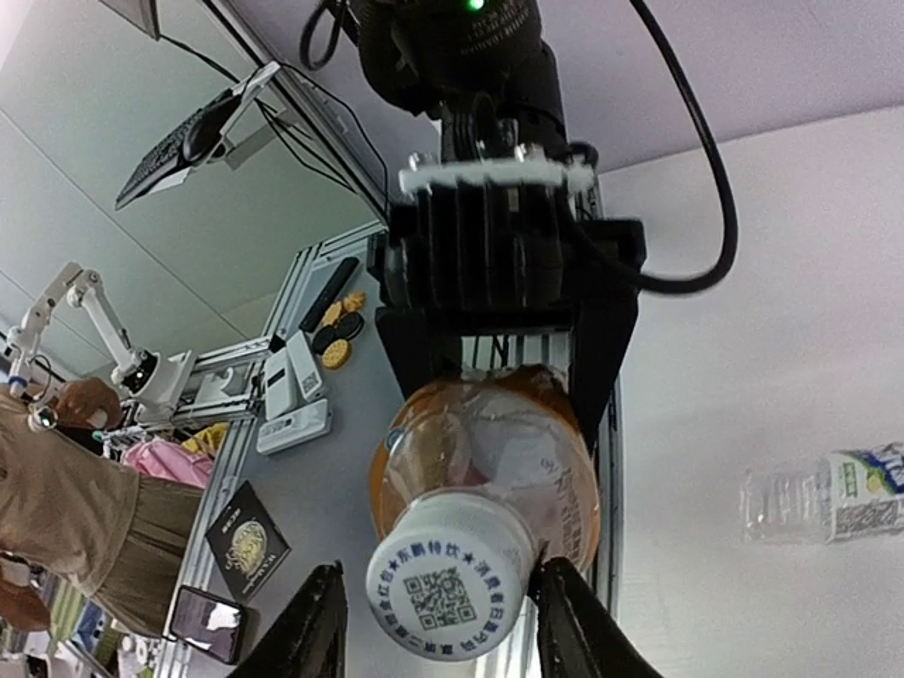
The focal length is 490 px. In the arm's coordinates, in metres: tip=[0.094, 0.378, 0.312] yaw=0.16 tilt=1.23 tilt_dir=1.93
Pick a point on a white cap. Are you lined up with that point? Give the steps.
White cap: pixel (449, 572)
Spot straight below the gripper: (439, 587)
Offset right in the picture ≈ 0.012 m
Offset up in the picture ≈ -0.002 m
Picture right, in the arm's axes = (cos(yaw), sin(yaw)) = (cos(0.16), sin(0.16)) = (0.987, 0.159)
Picture up, in the arm's axes = (-sin(yaw), cos(yaw)) = (-0.159, 0.987)
Move = offset right × picture right + offset up × picture up = 0.012 × (0.987, 0.159) + (-0.002) × (-0.159, 0.987) = (0.012, 0.000) m
New position = tip + move = (0.094, 0.378) + (0.012, 0.000) = (0.106, 0.378) m
Distance to move = √(0.012² + 0.000²) = 0.012 m
Lined up (within 0.02 m)? 0.012 < 0.02, so yes
